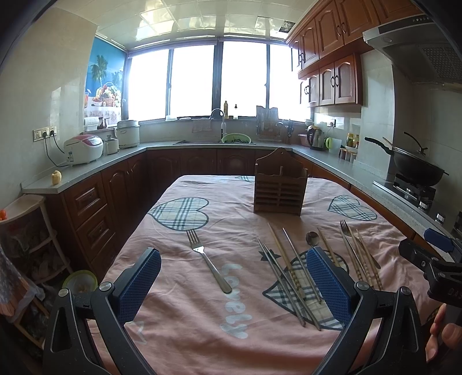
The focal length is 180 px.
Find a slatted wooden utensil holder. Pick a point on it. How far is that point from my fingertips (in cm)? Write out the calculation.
Where the fingertips would meet: pixel (233, 243), depth: about 13.1 cm
Slatted wooden utensil holder: pixel (281, 177), depth: about 46.3 cm
Ahead = object depth - fingertip depth = 46.3 - 13.1 = 33.2 cm
Right of the fingertips: about 12.9 cm
Down from the fingertips: about -8.7 cm
Total distance = sqrt(ahead^2 + right^2 + down^2) = sqrt(33.2^2 + 12.9^2 + (-8.7)^2) = 36.7 cm
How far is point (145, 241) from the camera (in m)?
0.351
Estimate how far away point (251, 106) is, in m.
2.089
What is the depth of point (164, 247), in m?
0.346
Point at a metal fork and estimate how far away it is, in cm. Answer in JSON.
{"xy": [196, 245], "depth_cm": 36.2}
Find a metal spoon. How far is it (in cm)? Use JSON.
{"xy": [311, 237], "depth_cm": 37.0}
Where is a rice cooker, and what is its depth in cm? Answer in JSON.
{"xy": [127, 128], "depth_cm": 147.6}
